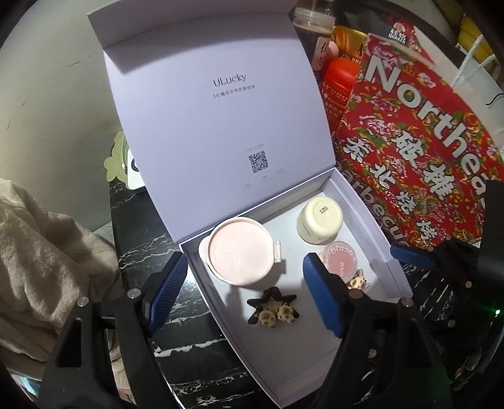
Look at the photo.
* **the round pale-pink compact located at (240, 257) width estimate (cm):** 5.6
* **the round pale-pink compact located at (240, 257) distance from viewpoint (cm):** 15.6
